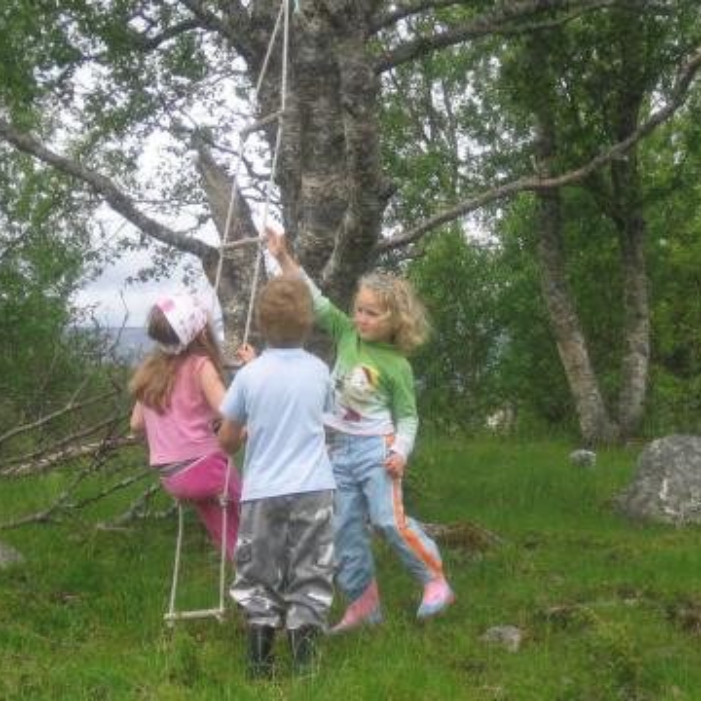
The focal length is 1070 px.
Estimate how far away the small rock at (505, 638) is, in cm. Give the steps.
Edges: (485, 630), (522, 643)
Physical size ~ 20.9 cm
Size in pixels = sqrt((522 - 485)**2 + (643 - 630)**2) = 39 px
Distance from the camera = focal length * physical size / size in pixels = 1070 * 20.9 / 39 = 573.4 cm
